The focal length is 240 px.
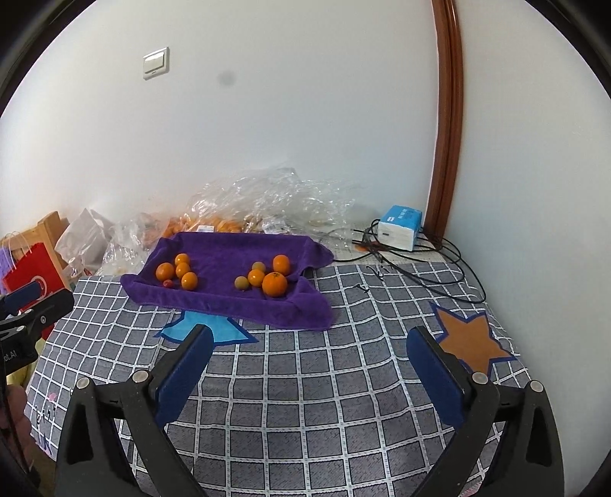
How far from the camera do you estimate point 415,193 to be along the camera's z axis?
62.8 centimetres

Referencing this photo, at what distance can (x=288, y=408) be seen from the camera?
0.235 meters

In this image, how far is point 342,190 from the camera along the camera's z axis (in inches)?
20.68

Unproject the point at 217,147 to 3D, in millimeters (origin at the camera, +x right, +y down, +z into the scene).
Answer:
(-248, -300, 541)

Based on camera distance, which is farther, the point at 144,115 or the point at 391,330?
the point at 144,115

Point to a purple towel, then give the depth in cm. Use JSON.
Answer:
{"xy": [229, 249], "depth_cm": 51.5}

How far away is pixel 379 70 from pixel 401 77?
6.2cm

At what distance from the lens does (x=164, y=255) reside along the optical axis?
0.454 meters

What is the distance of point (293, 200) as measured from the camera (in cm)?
55.5

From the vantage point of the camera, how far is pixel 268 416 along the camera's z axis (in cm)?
22.3

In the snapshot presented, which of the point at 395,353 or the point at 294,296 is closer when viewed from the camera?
the point at 395,353

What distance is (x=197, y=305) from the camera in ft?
1.156

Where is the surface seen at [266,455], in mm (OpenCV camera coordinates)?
(-46, 208, 184)

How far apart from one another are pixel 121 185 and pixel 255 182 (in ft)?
1.573

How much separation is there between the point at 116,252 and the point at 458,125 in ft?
3.079

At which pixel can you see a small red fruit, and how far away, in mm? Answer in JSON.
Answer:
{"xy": [168, 283], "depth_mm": 386}

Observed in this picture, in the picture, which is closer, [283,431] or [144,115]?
[283,431]

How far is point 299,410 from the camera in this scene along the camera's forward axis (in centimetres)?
23.2

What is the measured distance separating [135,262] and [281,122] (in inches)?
19.59
